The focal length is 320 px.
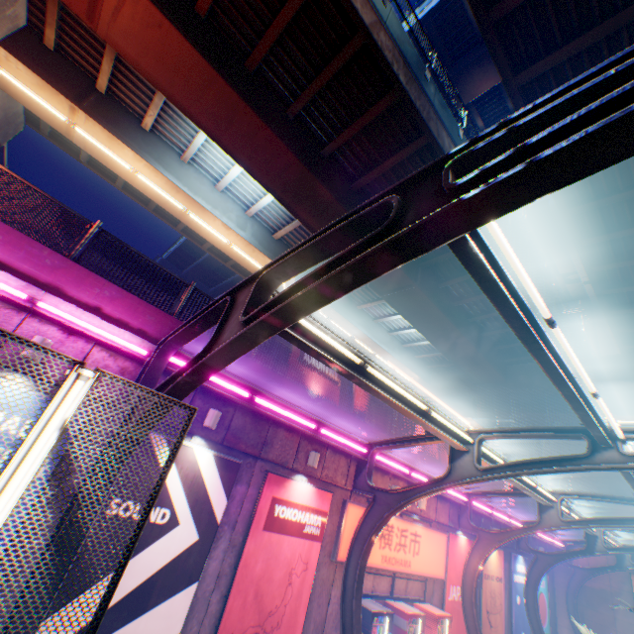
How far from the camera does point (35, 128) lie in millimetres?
14969

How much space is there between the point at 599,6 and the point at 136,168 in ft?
50.5

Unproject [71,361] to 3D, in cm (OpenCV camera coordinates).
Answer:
(-242, 43, 312)

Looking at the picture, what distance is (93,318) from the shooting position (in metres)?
6.52

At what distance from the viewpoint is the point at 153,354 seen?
21.5ft

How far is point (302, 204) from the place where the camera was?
12531 mm

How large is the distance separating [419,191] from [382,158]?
10.3m

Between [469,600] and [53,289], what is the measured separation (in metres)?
16.9

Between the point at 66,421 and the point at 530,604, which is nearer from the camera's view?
the point at 66,421

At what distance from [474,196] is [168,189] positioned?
14699 millimetres

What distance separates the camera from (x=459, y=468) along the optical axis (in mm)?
8086

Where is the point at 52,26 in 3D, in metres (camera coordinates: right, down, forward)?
(-8.80, -9.66, 10.53)

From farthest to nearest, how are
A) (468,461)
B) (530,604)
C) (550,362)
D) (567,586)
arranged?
(567,586) → (530,604) → (468,461) → (550,362)

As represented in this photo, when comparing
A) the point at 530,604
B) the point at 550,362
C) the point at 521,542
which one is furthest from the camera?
the point at 521,542

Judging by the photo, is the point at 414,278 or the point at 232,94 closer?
the point at 232,94

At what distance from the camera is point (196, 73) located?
9.35 m

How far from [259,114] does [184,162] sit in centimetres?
560

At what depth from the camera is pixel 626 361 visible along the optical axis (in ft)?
55.6

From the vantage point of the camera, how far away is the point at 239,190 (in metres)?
15.0

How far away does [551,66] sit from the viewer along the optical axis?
8188 millimetres

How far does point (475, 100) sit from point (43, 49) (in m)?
24.2

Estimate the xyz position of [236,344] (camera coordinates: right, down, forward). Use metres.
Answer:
(-1.02, 0.34, 3.99)

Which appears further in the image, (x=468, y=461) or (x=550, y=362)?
(x=468, y=461)
